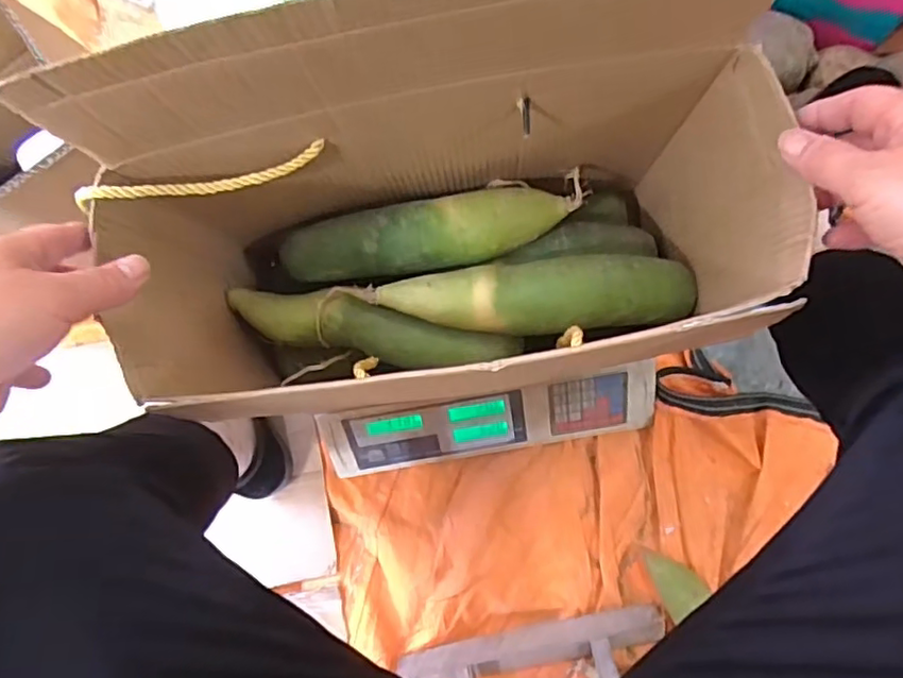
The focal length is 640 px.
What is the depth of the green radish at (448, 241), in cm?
47.4
